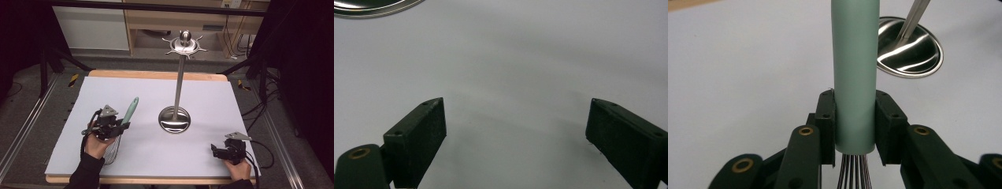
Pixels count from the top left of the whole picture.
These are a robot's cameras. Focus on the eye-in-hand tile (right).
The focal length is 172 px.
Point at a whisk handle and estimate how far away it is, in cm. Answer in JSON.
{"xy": [854, 71], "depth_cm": 8.2}
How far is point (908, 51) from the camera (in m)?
0.281
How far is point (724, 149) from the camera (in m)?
0.186
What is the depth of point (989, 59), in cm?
29.6
